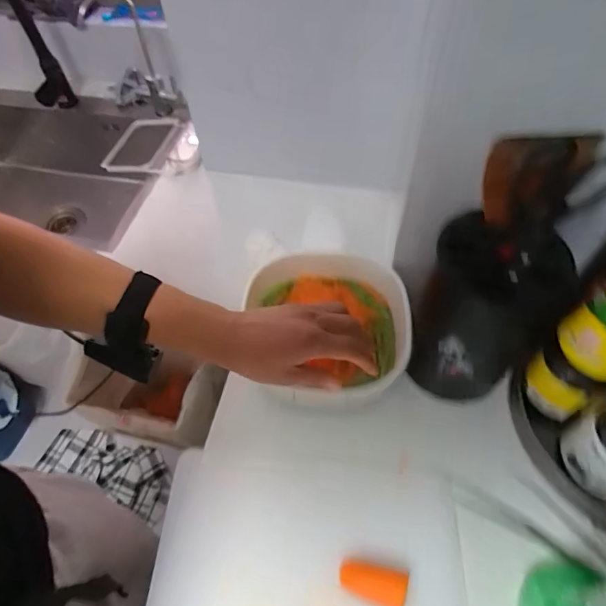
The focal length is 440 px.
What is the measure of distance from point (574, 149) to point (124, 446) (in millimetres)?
1337

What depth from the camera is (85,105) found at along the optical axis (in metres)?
0.972

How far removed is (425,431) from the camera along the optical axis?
1.832 ft

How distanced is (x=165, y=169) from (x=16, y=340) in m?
0.815

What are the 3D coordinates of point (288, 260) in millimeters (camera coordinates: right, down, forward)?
(-23, -62, 605)

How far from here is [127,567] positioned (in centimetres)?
48.2

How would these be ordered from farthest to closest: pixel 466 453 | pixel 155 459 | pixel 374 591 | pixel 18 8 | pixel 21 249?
1. pixel 155 459
2. pixel 18 8
3. pixel 466 453
4. pixel 374 591
5. pixel 21 249

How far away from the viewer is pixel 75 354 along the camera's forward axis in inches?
53.03

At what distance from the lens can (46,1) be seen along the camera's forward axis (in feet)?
3.040

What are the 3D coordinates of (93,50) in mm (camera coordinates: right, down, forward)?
(-495, -595, 947)

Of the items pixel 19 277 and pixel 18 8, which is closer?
pixel 19 277

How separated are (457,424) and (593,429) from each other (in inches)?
5.97

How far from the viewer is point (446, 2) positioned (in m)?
0.385

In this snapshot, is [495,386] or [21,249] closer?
[21,249]

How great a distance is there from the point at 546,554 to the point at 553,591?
1.76 inches

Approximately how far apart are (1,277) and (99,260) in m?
0.075

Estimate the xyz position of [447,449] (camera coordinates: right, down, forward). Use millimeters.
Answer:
(168, 170, 547)

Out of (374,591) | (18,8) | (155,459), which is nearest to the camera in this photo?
(374,591)

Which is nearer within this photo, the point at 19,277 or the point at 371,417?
the point at 19,277

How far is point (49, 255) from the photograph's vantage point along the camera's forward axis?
34.5cm

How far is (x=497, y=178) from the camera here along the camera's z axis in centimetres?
39.1

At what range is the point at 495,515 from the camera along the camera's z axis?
1.676 ft

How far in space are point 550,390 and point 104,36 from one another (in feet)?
3.511
